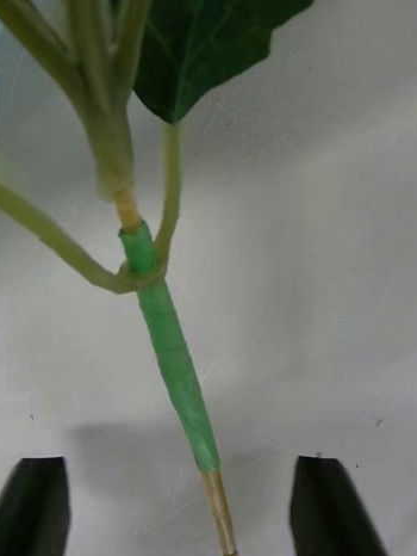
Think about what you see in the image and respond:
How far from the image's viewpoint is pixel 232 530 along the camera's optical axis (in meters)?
0.132

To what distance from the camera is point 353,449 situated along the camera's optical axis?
4.89 inches

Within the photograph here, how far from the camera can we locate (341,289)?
0.106 meters

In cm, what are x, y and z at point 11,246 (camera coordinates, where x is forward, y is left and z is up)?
(9.6, 4.2, 0.7)

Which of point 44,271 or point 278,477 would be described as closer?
point 44,271

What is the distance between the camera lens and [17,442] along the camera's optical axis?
0.381 ft

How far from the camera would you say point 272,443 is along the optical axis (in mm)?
121

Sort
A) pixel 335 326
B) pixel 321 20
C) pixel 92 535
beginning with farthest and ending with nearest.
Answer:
pixel 92 535
pixel 335 326
pixel 321 20

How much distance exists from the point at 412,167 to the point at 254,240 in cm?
3.6

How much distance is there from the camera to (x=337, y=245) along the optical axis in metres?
0.102

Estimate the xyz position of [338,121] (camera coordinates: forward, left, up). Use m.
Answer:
(0.092, -0.026, 0.031)

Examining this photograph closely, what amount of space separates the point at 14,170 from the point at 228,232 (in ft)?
0.149

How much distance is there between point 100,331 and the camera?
0.347 feet

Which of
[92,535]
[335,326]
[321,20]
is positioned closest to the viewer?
[321,20]

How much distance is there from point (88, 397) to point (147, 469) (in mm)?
26

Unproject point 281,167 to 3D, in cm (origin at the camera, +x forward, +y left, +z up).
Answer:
(9.4, -1.5, 2.2)

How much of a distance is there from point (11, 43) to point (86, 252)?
4.3 centimetres

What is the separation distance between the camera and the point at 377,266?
0.105m

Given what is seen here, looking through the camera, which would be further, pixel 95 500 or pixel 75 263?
pixel 95 500

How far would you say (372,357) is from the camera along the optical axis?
0.114 metres

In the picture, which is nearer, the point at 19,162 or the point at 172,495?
the point at 19,162

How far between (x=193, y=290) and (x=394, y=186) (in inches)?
1.87

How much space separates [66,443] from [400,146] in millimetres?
103
